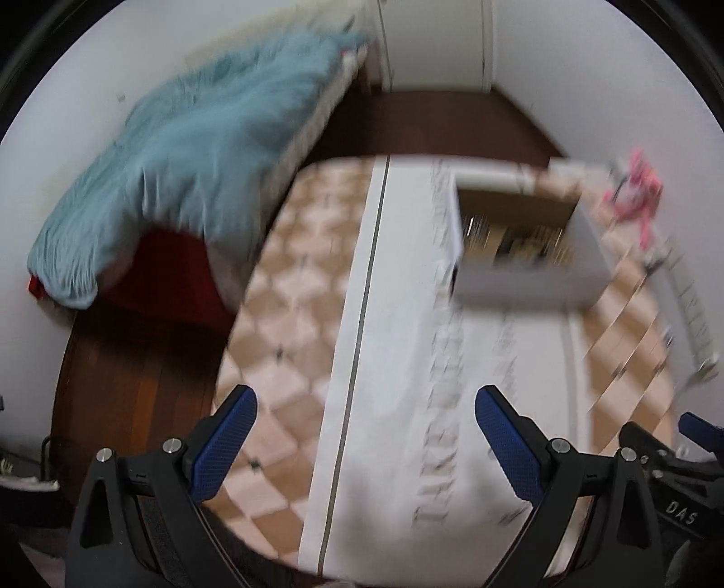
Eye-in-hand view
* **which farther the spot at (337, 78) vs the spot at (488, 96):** the spot at (488, 96)
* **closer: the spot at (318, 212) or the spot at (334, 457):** the spot at (334, 457)
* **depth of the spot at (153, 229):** 362 mm
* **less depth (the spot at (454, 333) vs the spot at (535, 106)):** the spot at (454, 333)
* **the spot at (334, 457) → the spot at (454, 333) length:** 166 mm
